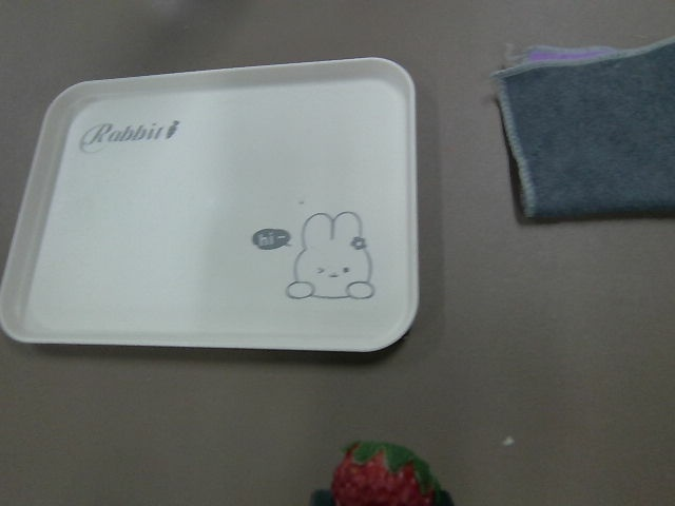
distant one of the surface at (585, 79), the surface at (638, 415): the surface at (585, 79)
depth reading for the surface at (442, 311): 31.2 cm
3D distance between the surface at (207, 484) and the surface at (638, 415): 25.9 cm
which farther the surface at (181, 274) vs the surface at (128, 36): the surface at (128, 36)
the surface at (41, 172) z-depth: 39.8 cm
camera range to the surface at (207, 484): 30.5 cm
